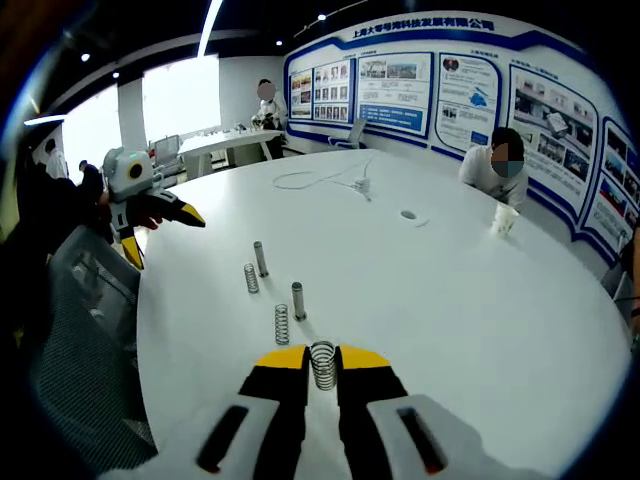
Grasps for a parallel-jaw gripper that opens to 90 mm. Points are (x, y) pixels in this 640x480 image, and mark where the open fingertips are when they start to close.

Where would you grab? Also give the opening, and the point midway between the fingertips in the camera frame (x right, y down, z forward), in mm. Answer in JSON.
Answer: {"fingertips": [[288, 318], [308, 288]], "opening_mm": 50, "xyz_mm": [-29, 66, 238]}

